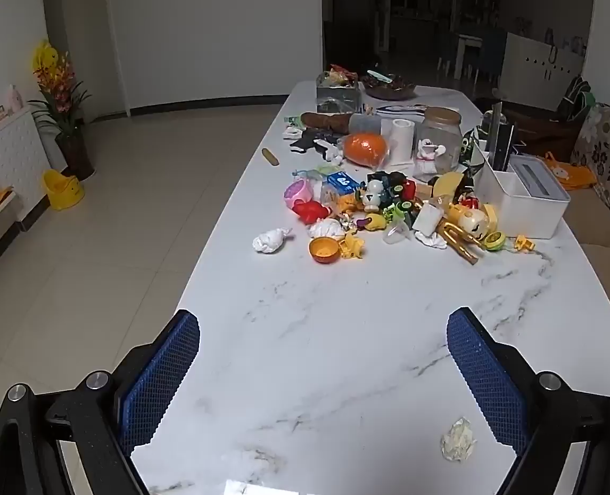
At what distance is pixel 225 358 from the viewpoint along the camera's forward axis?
437 millimetres

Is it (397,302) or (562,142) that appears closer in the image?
(397,302)

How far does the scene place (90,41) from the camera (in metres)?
2.732

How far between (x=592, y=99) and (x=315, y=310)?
7.583ft

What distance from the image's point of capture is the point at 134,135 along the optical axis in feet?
9.674

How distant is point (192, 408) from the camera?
1.242ft

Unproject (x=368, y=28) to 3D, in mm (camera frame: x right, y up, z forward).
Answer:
(649, 2334, 2892)

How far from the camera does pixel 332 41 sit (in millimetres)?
2970

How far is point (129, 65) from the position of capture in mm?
2971

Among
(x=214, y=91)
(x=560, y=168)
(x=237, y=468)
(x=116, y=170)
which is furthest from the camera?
(x=214, y=91)

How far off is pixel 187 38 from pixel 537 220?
3.550m

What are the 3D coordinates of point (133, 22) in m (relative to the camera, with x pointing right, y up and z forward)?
(-1.955, 2.420, 2.604)

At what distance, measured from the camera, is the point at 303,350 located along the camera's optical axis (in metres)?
0.441

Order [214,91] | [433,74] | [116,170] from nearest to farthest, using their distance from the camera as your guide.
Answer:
1. [116,170]
2. [214,91]
3. [433,74]

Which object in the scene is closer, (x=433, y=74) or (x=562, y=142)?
(x=562, y=142)

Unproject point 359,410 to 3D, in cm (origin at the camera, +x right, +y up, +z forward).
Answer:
(6.5, -20.7, 37.2)

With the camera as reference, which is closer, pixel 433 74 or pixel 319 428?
pixel 319 428

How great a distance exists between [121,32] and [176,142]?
173.1 cm

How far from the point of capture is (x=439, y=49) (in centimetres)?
478.8

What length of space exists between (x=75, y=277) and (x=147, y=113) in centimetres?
267.5

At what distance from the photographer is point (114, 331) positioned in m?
1.295

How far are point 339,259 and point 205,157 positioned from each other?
85.30 inches

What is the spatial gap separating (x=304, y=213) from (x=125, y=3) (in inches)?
147.20
